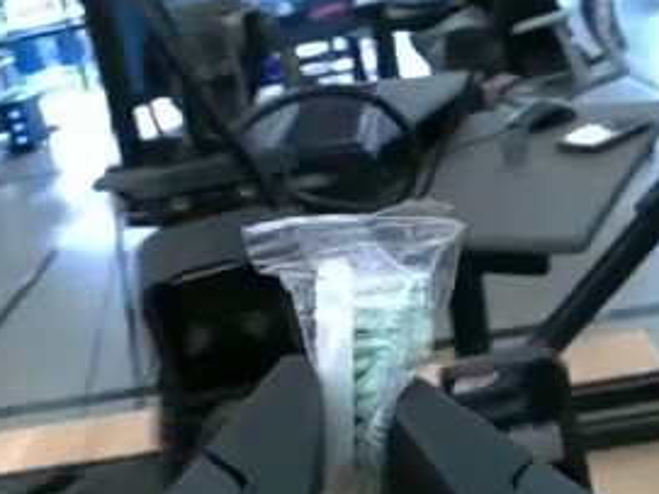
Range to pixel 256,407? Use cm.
9cm.

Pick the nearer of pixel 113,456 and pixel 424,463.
Pixel 424,463.

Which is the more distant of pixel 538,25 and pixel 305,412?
Pixel 538,25.

